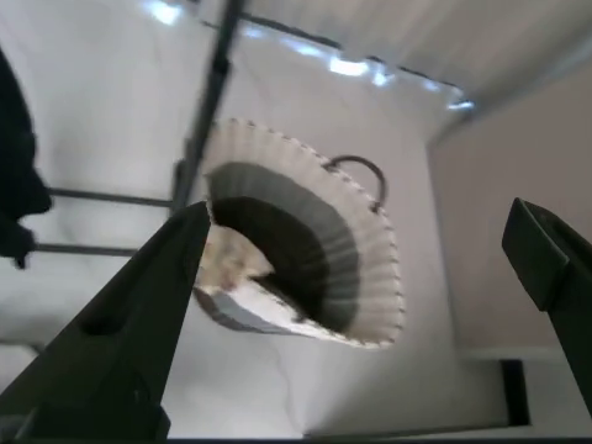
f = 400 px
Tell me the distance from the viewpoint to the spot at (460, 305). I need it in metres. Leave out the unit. 1.320
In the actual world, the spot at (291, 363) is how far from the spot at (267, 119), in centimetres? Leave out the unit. 76.0
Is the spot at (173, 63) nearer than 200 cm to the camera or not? yes
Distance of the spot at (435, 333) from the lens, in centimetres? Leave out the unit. 131.5
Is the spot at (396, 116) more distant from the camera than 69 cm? yes
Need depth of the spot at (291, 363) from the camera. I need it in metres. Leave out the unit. 1.126
